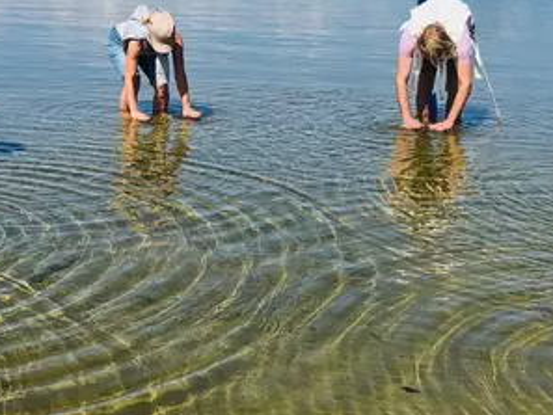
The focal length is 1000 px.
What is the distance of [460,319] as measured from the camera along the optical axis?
20.4ft

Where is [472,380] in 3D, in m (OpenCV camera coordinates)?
(1.03, 0.91, 5.42)

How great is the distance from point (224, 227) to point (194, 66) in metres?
8.86

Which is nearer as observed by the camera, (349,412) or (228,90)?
(349,412)

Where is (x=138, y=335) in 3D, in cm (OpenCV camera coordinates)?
(-79, 73, 573)

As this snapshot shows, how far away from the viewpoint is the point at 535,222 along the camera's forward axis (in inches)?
327

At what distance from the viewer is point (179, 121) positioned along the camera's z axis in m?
11.7

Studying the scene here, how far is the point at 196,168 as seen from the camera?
31.4 feet

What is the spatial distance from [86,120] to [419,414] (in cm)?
759

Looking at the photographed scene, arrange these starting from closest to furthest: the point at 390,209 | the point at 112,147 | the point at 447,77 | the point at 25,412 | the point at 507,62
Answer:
1. the point at 25,412
2. the point at 390,209
3. the point at 112,147
4. the point at 447,77
5. the point at 507,62

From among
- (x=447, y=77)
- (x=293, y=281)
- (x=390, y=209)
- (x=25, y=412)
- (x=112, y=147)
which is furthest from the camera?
(x=447, y=77)

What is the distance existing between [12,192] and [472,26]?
5767 mm

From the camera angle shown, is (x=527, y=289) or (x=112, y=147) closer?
(x=527, y=289)

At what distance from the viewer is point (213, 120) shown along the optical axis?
39.1 ft

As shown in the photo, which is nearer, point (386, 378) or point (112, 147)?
point (386, 378)

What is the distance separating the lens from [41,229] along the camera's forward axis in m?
7.53

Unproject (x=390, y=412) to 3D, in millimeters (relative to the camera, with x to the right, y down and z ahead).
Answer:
(557, 1008, 5054)

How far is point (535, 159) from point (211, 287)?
522 centimetres

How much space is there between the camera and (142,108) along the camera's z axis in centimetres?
1277

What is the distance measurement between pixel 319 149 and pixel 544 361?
5177 millimetres

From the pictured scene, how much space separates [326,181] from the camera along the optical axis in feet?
30.4

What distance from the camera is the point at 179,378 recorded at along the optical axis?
5.26m

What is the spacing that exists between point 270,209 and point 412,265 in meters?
1.57
